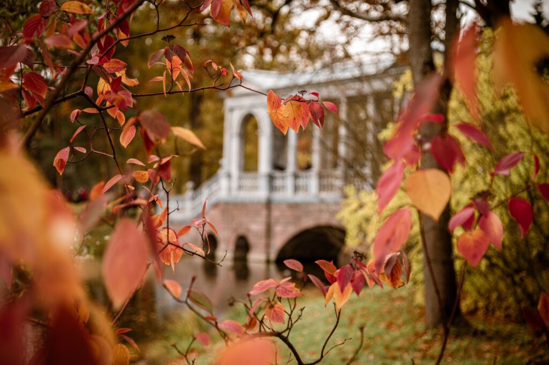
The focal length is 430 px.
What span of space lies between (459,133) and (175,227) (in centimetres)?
1254

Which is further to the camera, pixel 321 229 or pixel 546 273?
pixel 321 229

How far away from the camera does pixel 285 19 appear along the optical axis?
340 inches

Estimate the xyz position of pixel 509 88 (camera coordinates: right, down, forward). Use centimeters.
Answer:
(235, -94, 429)

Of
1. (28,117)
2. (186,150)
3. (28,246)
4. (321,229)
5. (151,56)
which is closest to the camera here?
(28,246)

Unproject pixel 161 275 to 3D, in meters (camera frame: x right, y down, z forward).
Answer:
(-0.24, 0.20, 0.92)

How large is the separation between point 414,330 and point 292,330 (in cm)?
180

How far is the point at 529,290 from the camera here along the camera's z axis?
468cm

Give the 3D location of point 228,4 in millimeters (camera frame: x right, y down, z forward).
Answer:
(-119, -464, 1115)

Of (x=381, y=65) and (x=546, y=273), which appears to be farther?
(x=381, y=65)

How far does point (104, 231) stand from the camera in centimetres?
577

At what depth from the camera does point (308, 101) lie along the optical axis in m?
1.23

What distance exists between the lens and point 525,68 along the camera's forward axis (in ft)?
1.52

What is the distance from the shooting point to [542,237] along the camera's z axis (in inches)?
170

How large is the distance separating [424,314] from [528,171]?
242cm

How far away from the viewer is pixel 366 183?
8.72m

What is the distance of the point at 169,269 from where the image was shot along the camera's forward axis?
12.3 meters

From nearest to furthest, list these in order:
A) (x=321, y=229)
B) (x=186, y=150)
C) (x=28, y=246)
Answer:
(x=28, y=246) < (x=321, y=229) < (x=186, y=150)

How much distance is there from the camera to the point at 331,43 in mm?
8672

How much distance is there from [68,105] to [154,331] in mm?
4186

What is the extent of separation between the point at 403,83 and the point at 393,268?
19.9ft

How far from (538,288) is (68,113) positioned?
24.2 ft

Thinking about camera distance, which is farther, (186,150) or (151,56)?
(186,150)
